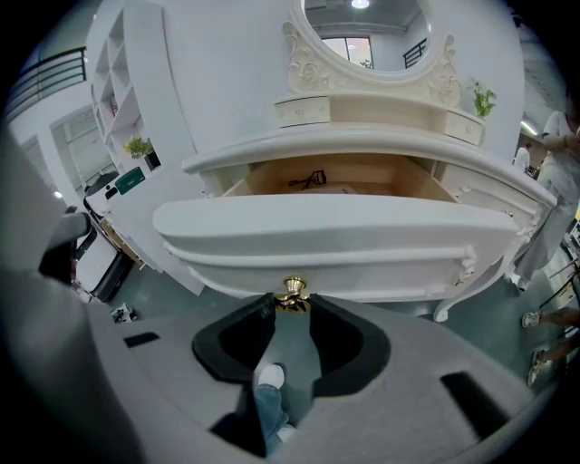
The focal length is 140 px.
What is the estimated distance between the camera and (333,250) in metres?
0.091

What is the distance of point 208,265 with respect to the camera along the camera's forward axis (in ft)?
0.371

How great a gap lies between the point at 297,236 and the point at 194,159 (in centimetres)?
26.3

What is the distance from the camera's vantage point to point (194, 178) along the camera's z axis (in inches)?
28.44

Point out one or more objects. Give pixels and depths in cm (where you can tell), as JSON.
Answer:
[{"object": "small gold knob", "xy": [293, 294], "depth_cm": 10.5}, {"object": "oval mirror", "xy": [362, 27]}, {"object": "drawer", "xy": [308, 180]}]

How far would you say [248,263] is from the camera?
0.104 meters

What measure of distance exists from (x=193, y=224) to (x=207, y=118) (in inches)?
31.63

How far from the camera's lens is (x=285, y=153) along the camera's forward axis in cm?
16.2

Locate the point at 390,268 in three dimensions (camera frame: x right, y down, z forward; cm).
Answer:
(7.9, 3.3, 9.1)

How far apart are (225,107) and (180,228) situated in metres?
0.730

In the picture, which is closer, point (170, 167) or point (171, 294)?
point (170, 167)

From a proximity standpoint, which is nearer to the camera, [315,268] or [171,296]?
[315,268]

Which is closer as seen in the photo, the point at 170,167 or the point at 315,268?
the point at 315,268

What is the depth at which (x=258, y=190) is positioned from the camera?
0.850 feet

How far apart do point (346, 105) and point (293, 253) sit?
485mm

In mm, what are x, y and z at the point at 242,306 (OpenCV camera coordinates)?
(-31, 51, 76)

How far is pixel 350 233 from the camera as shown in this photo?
81mm

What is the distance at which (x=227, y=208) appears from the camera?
10.7 centimetres
